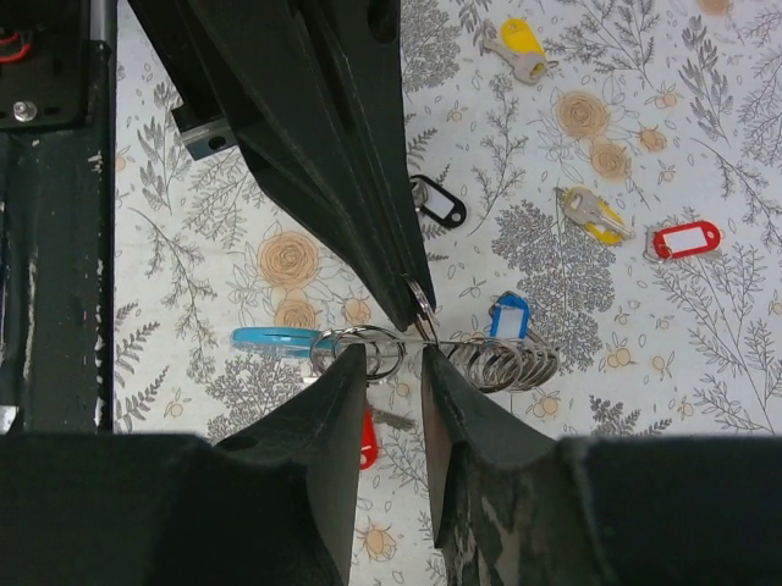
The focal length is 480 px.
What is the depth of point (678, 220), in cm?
33.5
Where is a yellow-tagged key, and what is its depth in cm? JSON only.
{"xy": [521, 43], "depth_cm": 36.1}
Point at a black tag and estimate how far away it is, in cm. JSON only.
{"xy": [439, 202], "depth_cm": 32.7}
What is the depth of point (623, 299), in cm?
32.0
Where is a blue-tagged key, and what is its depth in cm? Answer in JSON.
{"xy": [507, 318], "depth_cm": 31.0}
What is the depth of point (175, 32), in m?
0.121
